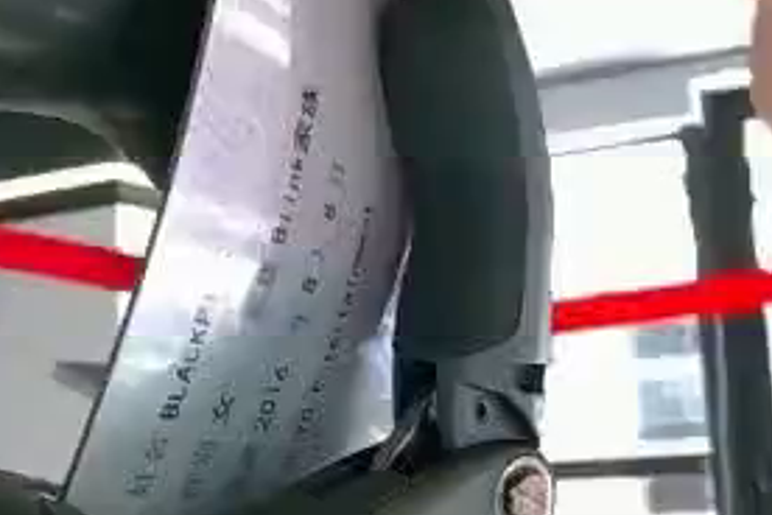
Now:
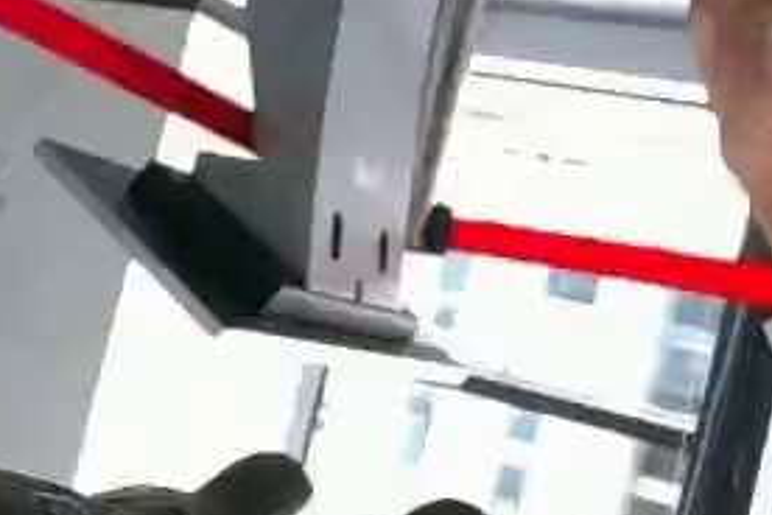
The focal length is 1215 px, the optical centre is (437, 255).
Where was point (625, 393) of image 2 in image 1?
[621, 438]
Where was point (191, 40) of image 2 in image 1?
[118, 224]
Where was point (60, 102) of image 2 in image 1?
[11, 318]
